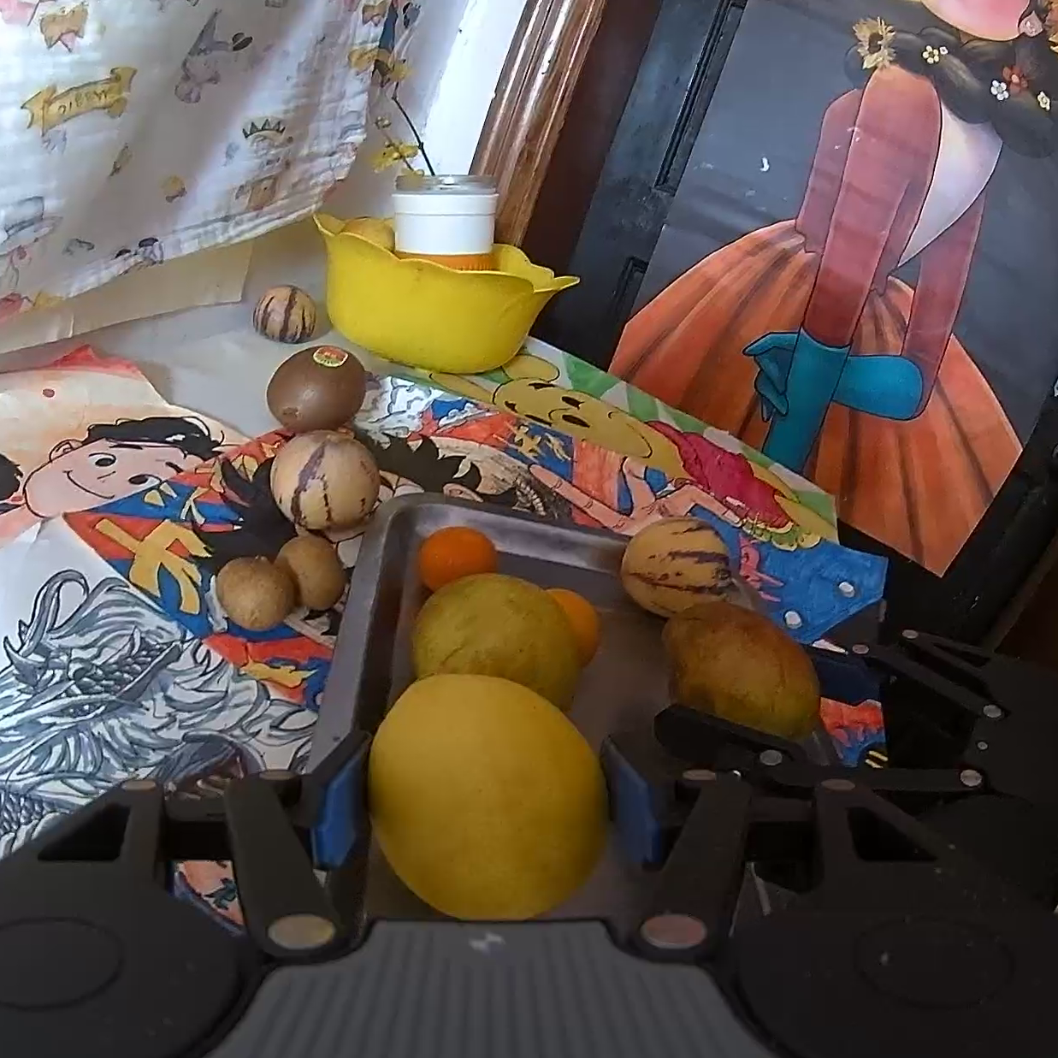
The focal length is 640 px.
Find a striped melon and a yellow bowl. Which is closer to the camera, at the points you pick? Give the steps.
Striped melon: pixel (325, 493), depth ≈ 26.5 cm
Yellow bowl: pixel (432, 300), depth ≈ 42.1 cm
Compare the depths: 26.5 < 42.1
Answer: striped melon
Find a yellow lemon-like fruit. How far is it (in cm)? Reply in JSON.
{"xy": [487, 796], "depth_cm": 11.4}
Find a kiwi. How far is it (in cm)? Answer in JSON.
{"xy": [316, 390], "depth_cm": 32.8}
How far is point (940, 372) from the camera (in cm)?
64.6
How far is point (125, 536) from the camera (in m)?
0.23
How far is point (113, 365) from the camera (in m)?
0.32
